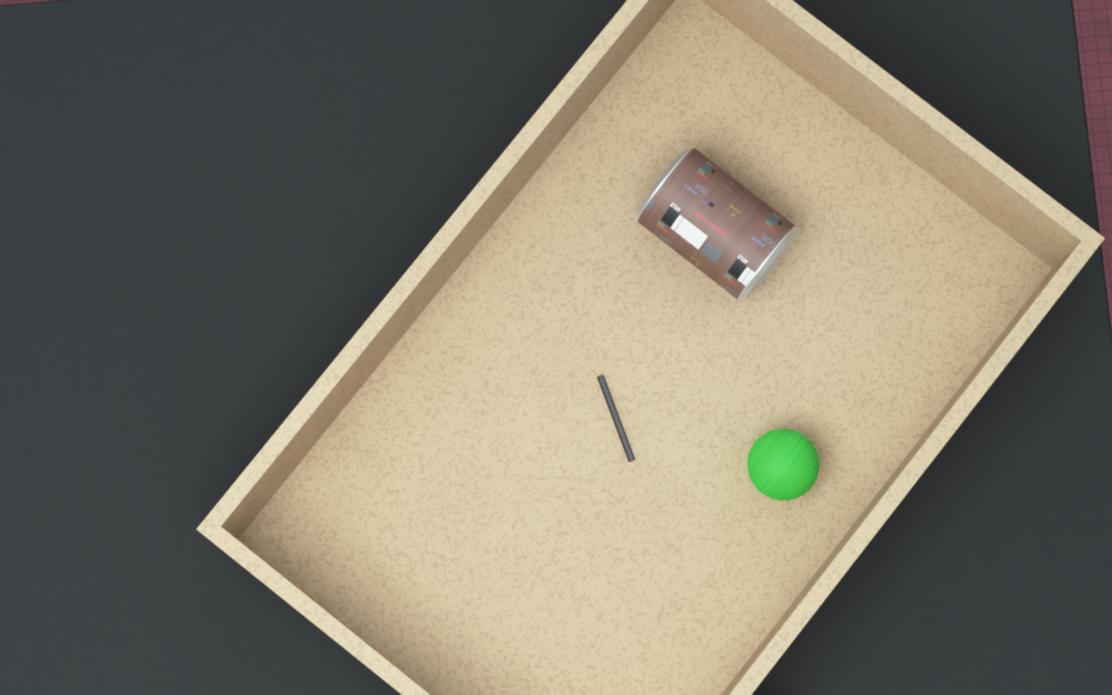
Depth reading at the ball @ (783, 464)?
a. 204 centimeters
b. 55 centimeters
c. 106 centimeters
d. 29 centimeters
a
The can @ (716, 223) is how far from the camera?
a. 108 centimeters
b. 205 centimeters
b
Distance, the can @ (716, 223) to the ball @ (783, 464)?
a. 19 centimeters
b. 42 centimeters
c. 9 centimeters
d. 89 centimeters
a
how far away is pixel (832, 52) from pixel (583, 506)
a. 41 centimeters
b. 20 centimeters
a
I'm checking: pixel (779, 295) further than 100 centimeters from the camera?
a. No
b. Yes
b
